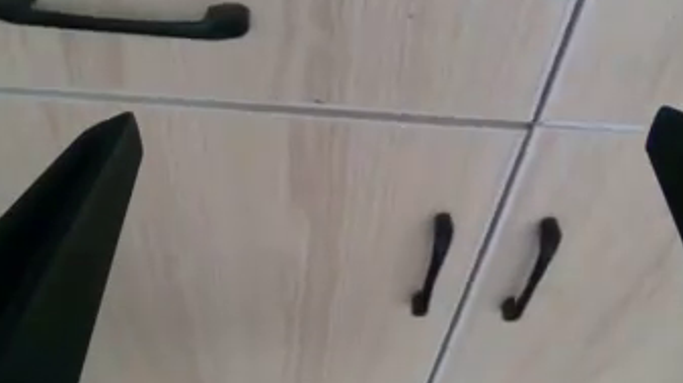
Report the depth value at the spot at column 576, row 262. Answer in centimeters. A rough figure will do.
The depth is 56 centimeters.
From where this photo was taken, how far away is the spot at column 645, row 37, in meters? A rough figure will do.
Roughly 0.35 meters.
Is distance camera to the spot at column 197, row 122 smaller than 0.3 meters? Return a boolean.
False
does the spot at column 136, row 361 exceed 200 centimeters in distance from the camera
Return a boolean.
False
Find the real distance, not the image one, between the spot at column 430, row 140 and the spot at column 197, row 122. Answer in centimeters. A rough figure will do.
It comes to 15 centimeters.
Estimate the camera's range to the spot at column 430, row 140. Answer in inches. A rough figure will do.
That's 17 inches.
